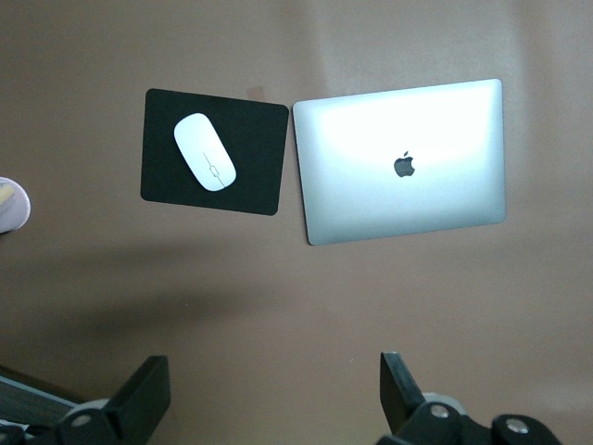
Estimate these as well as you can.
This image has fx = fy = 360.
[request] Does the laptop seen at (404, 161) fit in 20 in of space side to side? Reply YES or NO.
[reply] YES
